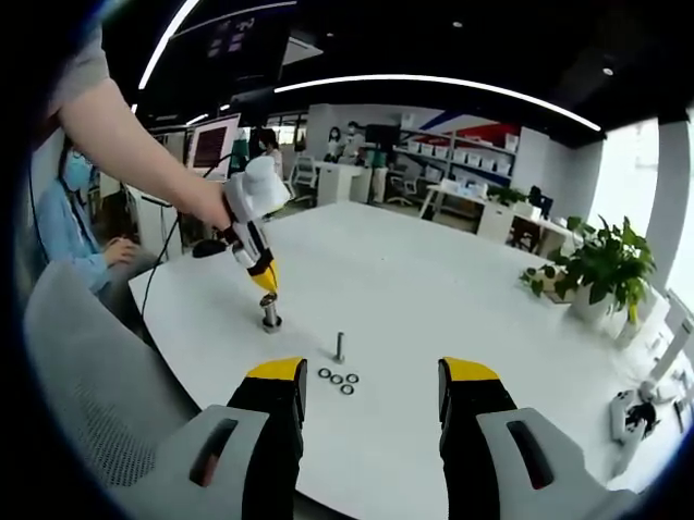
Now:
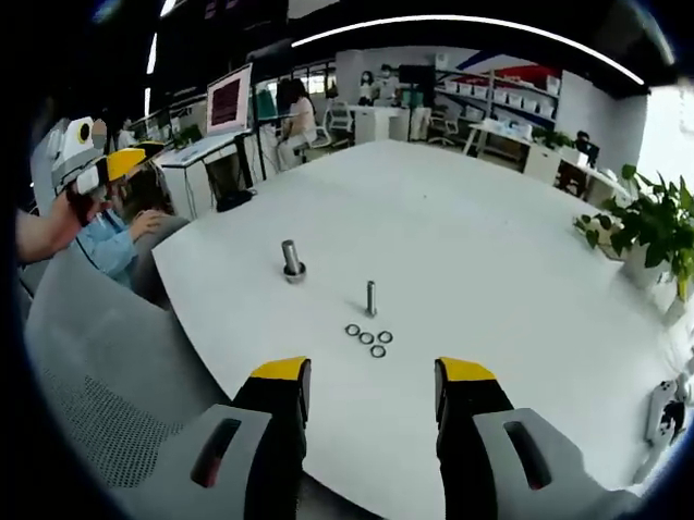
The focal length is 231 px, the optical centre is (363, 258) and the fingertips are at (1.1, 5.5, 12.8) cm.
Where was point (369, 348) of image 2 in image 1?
[339, 387]
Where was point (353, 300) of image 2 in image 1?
[324, 348]
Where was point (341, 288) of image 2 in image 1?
[314, 338]
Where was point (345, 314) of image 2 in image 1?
[318, 360]
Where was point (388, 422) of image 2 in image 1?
[362, 446]
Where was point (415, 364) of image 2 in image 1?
[382, 401]
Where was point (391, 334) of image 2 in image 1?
[357, 376]
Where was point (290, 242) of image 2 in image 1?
[270, 296]
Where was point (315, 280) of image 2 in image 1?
[290, 330]
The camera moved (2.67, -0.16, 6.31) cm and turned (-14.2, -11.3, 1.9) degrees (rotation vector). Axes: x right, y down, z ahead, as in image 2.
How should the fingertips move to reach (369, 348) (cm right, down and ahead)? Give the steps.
Same point in image 1: (339, 387)
Lens distortion: too large to triangulate
Depth ~ 26.2 cm
Right of the camera ~ 0.7 cm
Down from the camera ~ 10.8 cm
Offset = (right, down, depth) - fingertips = (0.7, 10.8, 26.2) - (1.1, 5.5, 12.8) = (-0.4, 5.3, 13.4) cm
Between the fingers? no
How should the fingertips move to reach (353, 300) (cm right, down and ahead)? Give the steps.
Same point in image 1: (324, 348)
Lens distortion: too large to triangulate
Depth ~ 32.0 cm
Right of the camera = (x - centre x) * depth / focal length = (353 - 363) * 32.0 / 231 = -1.4 cm
Down from the camera = (y - centre y) * depth / focal length = (300 - 258) * 32.0 / 231 = 5.8 cm
Offset = (right, down, depth) - fingertips = (-1.4, 5.8, 32.0) - (1.1, 5.5, 12.8) = (-2.5, 0.3, 19.2) cm
Between the fingers? no
